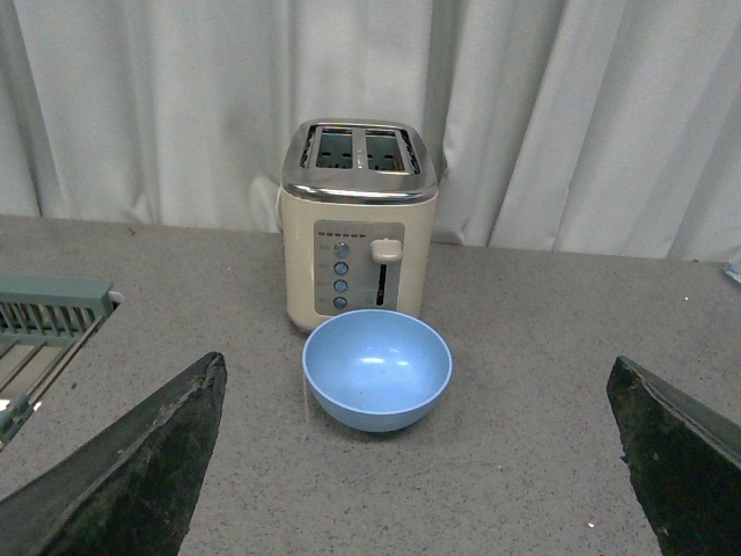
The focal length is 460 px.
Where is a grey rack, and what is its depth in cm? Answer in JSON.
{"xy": [48, 319], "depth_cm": 59.6}
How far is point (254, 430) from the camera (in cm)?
41.4
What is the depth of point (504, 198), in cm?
68.8
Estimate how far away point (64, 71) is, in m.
0.601
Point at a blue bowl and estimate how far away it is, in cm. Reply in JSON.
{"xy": [378, 368], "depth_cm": 47.7}
